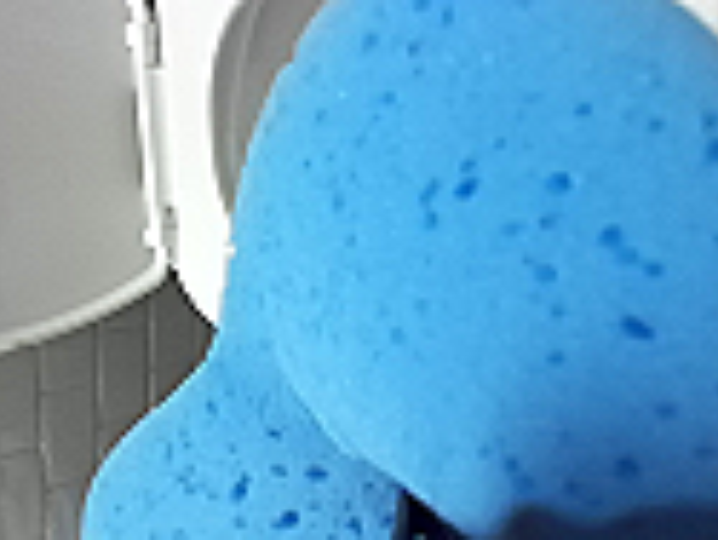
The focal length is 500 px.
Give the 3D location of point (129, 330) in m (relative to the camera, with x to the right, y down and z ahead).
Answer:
(-0.373, 0.098, 0.823)

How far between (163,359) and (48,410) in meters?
0.183

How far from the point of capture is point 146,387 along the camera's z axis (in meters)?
0.865

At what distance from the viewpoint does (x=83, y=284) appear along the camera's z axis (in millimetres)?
472

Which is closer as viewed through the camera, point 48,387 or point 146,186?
point 146,186

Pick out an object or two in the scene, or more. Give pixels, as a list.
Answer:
- blue sponge (537, 272)

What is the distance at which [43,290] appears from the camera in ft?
1.490

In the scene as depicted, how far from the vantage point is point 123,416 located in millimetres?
846

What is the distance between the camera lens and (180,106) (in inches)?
18.14

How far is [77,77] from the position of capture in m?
0.452

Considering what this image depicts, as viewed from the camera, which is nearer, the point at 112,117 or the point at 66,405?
the point at 112,117

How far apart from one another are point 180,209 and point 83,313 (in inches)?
5.11

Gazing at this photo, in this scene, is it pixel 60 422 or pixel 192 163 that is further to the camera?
pixel 60 422

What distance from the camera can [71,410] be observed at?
0.782 m

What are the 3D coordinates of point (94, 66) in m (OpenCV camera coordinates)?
(-0.239, -0.185, 0.460)

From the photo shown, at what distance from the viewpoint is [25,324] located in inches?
17.44

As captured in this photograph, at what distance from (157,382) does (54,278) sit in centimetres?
46.2

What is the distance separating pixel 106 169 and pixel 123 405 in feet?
1.664
